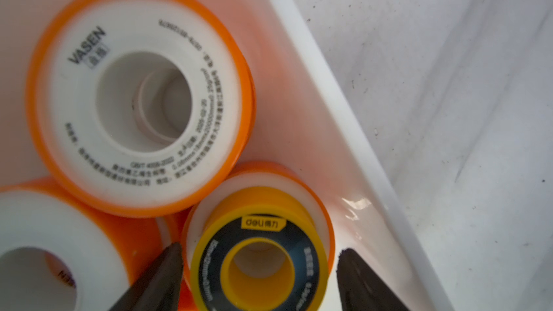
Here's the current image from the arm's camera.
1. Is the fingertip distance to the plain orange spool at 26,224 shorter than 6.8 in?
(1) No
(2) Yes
2
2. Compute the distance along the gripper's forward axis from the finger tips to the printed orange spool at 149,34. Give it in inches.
0.6 in
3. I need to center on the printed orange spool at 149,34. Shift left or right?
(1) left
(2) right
1
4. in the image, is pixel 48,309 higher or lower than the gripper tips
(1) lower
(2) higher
1
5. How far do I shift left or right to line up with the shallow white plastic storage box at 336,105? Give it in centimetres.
1.9 cm to the right
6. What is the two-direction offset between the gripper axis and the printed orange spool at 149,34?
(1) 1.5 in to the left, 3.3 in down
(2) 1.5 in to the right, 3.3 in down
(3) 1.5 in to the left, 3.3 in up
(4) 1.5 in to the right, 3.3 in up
3
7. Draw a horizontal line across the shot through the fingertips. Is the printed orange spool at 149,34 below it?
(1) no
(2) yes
1
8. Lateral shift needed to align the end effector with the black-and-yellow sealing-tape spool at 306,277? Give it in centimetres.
1.5 cm to the right
